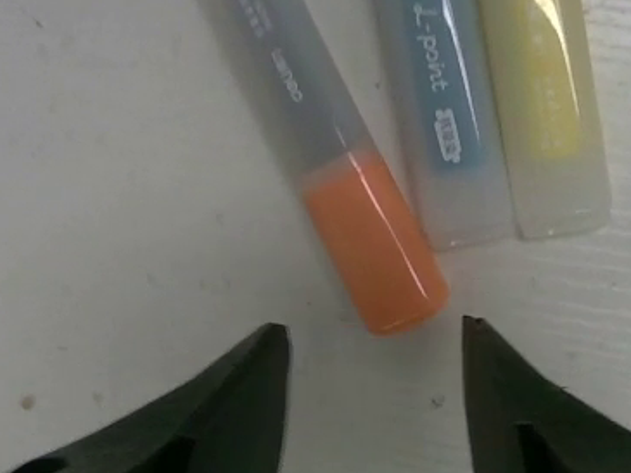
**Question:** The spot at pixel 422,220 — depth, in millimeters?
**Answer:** I'd say 177 mm.

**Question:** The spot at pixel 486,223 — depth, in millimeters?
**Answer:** I'd say 173 mm.

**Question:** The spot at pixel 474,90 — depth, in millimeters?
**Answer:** I'd say 162 mm.

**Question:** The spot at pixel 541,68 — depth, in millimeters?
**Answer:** I'd say 154 mm.

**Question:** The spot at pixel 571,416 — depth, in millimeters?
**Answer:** I'd say 87 mm.

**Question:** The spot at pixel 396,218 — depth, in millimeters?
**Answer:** I'd say 167 mm.

